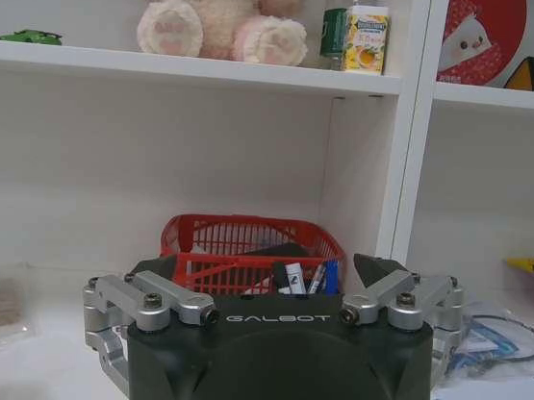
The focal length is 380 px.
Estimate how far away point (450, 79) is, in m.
0.564
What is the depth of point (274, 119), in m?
0.634
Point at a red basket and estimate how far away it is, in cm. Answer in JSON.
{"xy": [218, 270], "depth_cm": 47.6}
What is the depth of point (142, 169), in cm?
63.1
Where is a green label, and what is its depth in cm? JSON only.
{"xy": [336, 17], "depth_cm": 47.4}
